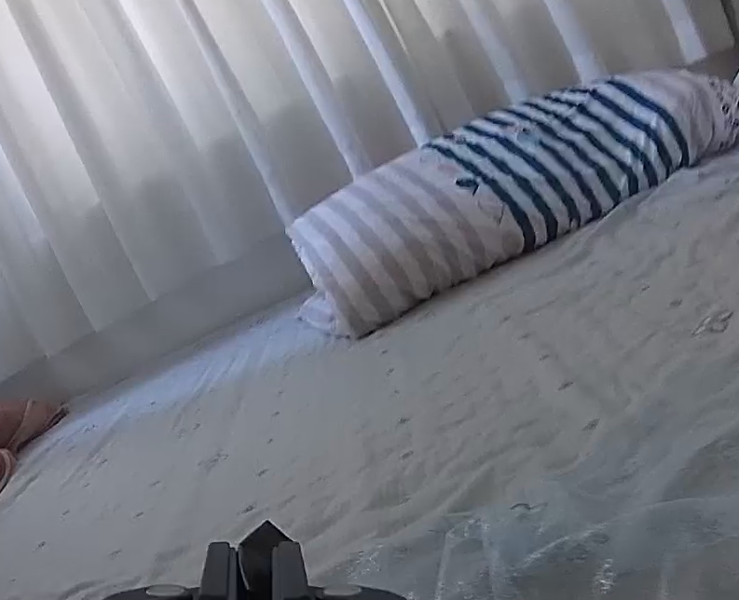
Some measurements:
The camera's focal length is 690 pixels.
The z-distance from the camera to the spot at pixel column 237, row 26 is one hundred forty-seven centimetres.
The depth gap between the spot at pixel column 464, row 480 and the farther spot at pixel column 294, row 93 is one hundred one centimetres.
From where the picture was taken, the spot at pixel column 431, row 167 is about one hundred twenty-three centimetres away.
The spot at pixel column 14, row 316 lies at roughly one hundred fifty-six centimetres from the camera.
